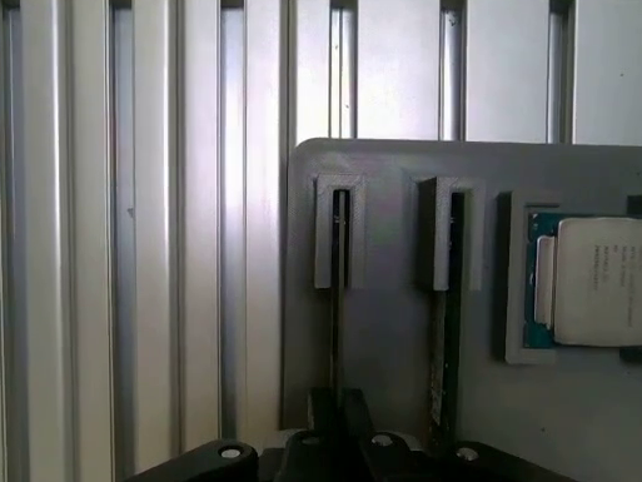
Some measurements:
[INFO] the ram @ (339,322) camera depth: 161 mm
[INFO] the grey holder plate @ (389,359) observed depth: 174 mm
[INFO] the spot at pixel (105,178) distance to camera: 177 mm
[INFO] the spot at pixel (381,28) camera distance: 180 mm
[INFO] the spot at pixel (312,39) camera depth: 179 mm
